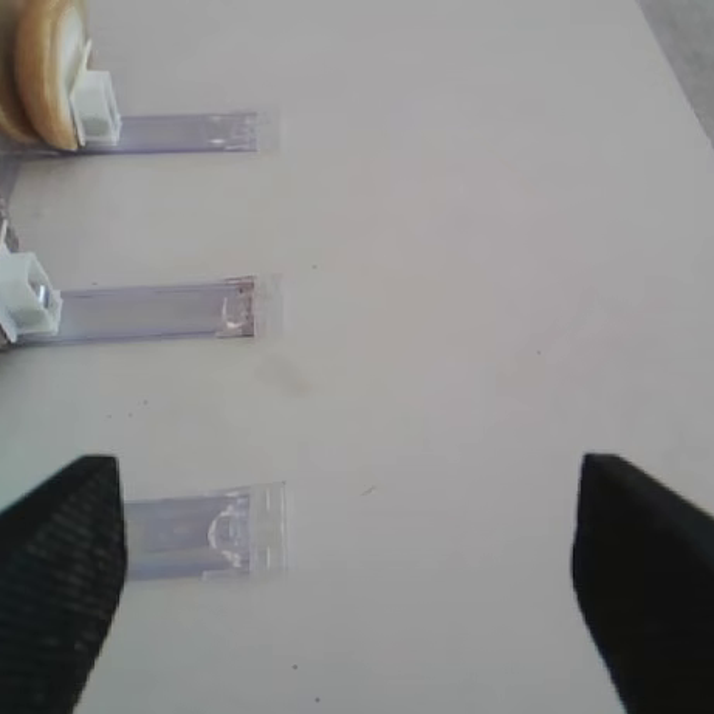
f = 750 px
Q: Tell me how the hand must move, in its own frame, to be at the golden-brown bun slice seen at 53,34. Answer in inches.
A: left by 5 in, then up by 3 in, then forward by 11 in
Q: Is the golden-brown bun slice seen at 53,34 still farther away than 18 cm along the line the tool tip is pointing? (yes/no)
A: yes
